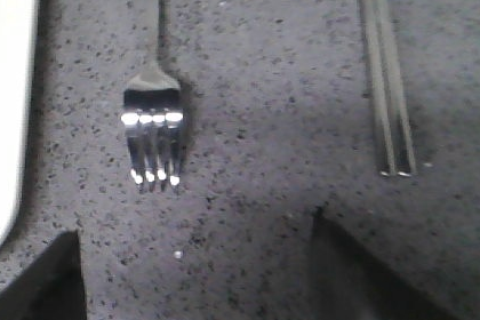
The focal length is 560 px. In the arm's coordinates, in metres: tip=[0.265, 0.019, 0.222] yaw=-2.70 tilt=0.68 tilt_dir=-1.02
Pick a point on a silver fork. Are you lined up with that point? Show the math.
Silver fork: at (152, 116)
Where the gripper would land if it went straight down: (223, 282)
Offset right in the picture ≈ -0.025 m
Offset up in the picture ≈ 0.064 m
Picture right, in the arm's axes = (cos(yaw), sin(yaw)) = (cos(-2.70), sin(-2.70)) = (-0.904, -0.427)
Picture up, in the arm's axes = (-sin(yaw), cos(yaw)) = (0.427, -0.904)
Move = offset right × picture right + offset up × picture up = -0.025 × (-0.904, -0.427) + 0.064 × (0.427, -0.904) = (0.050, -0.047) m
Goal = tip + move = (0.265, 0.019) + (0.050, -0.047) = (0.315, -0.028) m
Distance to move = √(0.050² + (-0.047)²) = 0.069 m
Lined up (within 0.02 m)? 0.069 ≥ 0.02, so no
